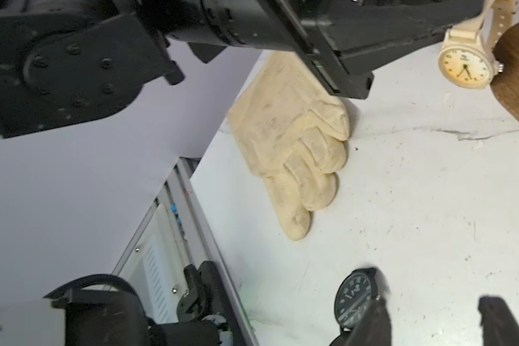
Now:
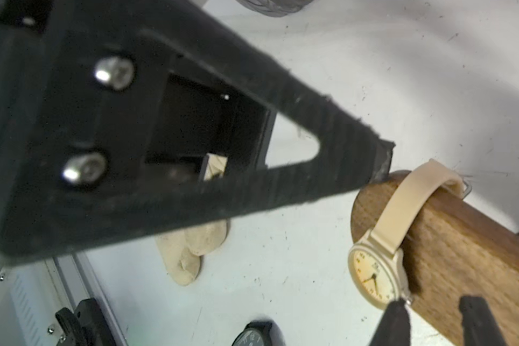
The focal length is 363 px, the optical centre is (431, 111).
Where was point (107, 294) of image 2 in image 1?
[224, 257]
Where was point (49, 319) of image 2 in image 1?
[174, 281]
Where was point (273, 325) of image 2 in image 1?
[377, 270]
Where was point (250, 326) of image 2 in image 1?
[356, 272]
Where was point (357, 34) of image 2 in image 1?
hidden
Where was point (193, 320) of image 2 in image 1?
[301, 272]
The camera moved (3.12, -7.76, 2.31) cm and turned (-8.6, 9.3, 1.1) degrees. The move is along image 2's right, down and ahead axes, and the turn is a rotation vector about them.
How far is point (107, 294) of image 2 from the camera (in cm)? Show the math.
Same point in image 1: (224, 257)
Lens distortion: small, but non-square pixels can throw off triangulation
Depth: about 38.4 cm
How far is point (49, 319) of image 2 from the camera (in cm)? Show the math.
Same point in image 1: (174, 281)
Lens distortion: small, but non-square pixels can throw off triangulation
Depth: about 41.5 cm
